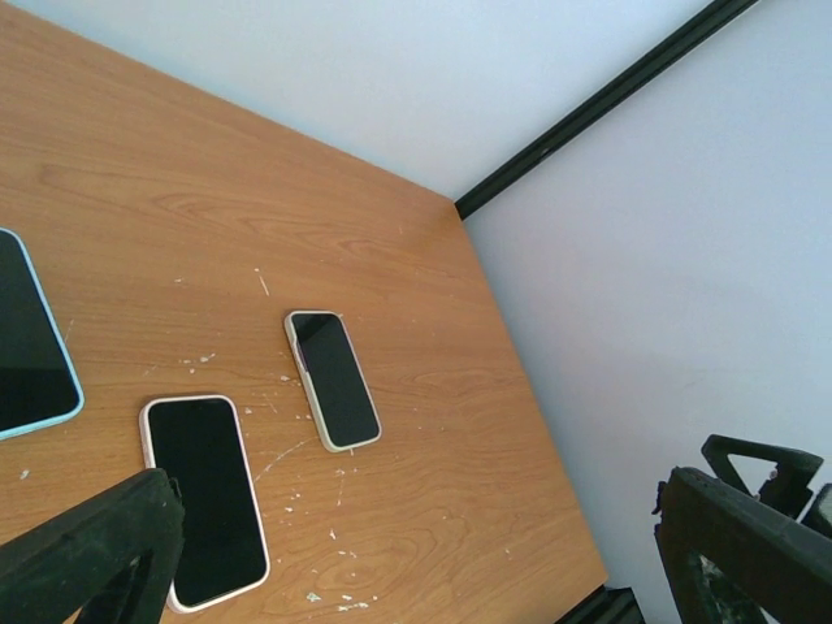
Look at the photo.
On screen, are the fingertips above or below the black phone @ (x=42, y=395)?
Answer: Below
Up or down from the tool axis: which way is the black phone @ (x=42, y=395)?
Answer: Down
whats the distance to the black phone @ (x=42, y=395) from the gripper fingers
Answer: About 34.2 cm
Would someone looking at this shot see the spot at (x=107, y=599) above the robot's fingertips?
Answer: No
